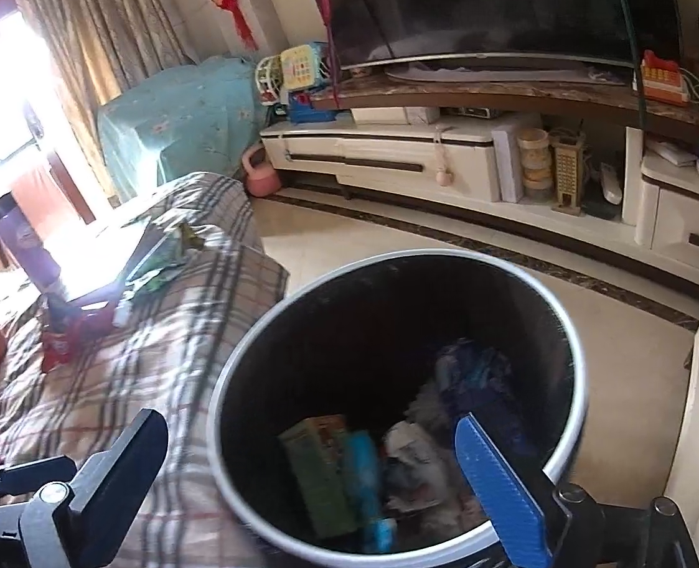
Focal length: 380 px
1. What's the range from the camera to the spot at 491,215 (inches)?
around 42.6 inches
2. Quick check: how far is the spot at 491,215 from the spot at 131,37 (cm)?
around 249.0 centimeters
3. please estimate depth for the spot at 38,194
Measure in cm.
around 274.3 centimeters
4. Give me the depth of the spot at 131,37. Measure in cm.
around 187.4 centimeters
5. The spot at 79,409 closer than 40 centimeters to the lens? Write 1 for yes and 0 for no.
1
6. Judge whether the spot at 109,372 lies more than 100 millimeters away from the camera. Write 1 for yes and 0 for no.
1
